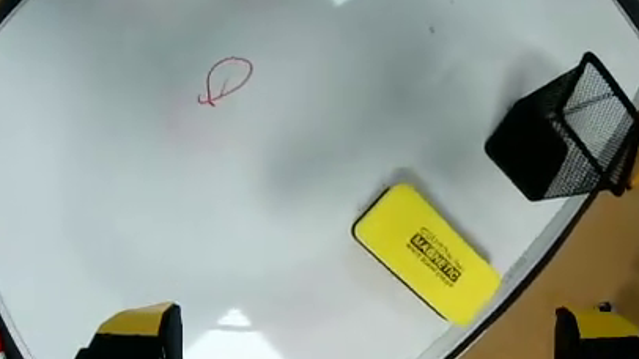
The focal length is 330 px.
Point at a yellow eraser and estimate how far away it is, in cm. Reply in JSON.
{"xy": [400, 230], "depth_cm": 21.4}
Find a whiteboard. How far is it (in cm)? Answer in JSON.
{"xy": [309, 30], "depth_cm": 25.5}
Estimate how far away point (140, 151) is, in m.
0.212
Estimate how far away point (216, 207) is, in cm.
21.8
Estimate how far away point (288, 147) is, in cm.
23.6
